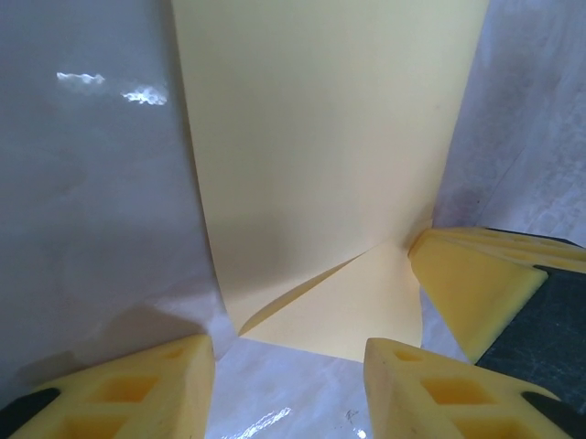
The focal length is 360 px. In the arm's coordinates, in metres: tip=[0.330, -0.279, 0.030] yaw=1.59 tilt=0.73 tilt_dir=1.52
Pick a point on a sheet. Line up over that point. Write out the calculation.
Sheet: pixel (311, 137)
Spot straight below the gripper: (257, 324)
Gap right in the picture ≈ 0.019 m
Gap up in the picture ≈ 0.051 m
Picture right, in the arm's axes = (cos(yaw), sin(yaw)) = (cos(1.59), sin(1.59)) = (-0.019, 1.000)
Picture up, in the arm's axes = (-sin(yaw), cos(yaw)) = (-1.000, -0.019)
Move = gap right × picture right + gap up × picture up = 0.019 × (-0.019, 1.000) + 0.051 × (-1.000, -0.019) = (-0.051, 0.018) m
Goal = tip + move = (0.330, -0.279) + (-0.051, 0.018) = (0.279, -0.261) m
Distance to move = √((-0.051)² + 0.018²) = 0.054 m
Lined up before moving (within 0.02 m)? 0.054 ≥ 0.02, so no
